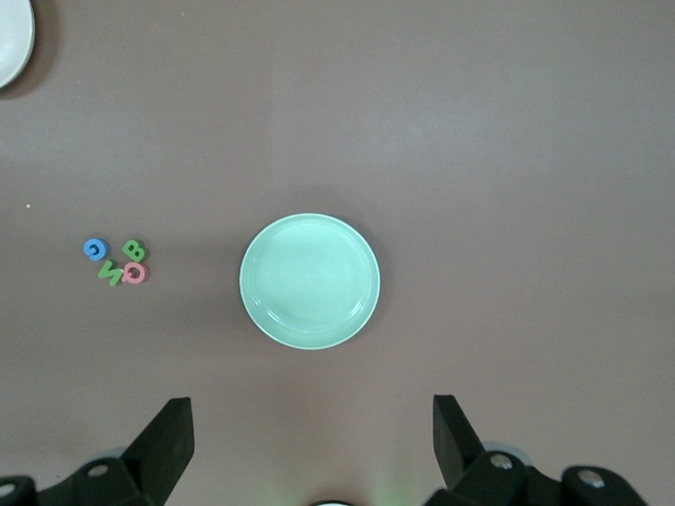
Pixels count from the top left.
| the pale mint green plate width (real) | 20 centimeters |
| the pale mint green plate camera depth | 60 centimeters |
| the blue letter distance to camera | 59 centimeters |
